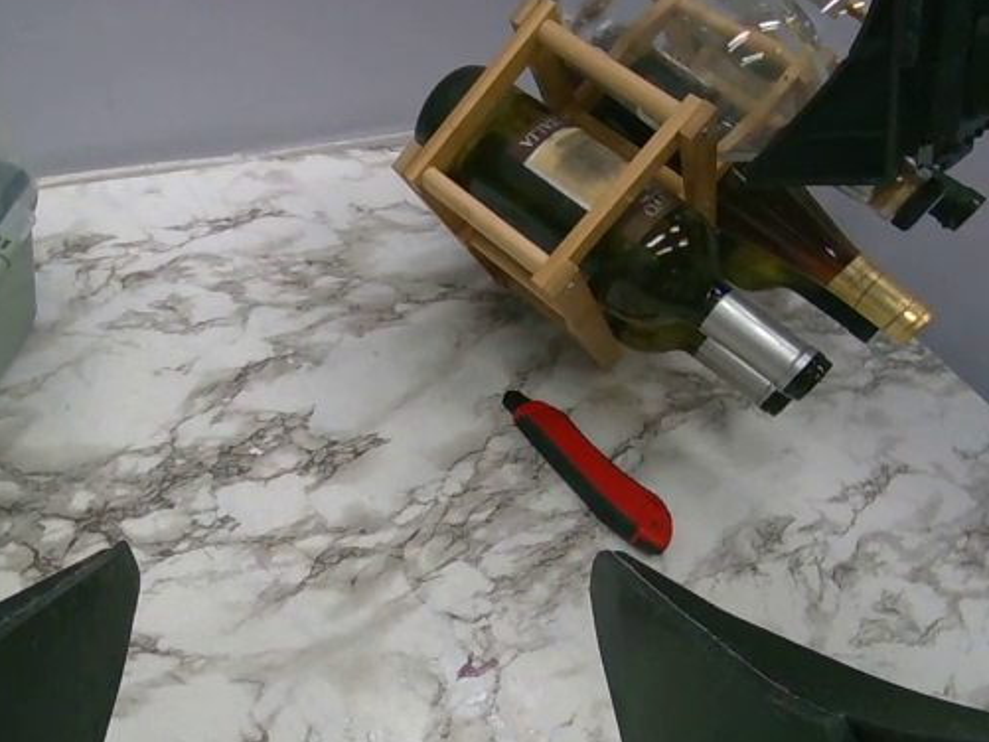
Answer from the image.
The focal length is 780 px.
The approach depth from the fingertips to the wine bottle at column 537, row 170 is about 35 cm.
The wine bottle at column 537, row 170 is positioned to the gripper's right.
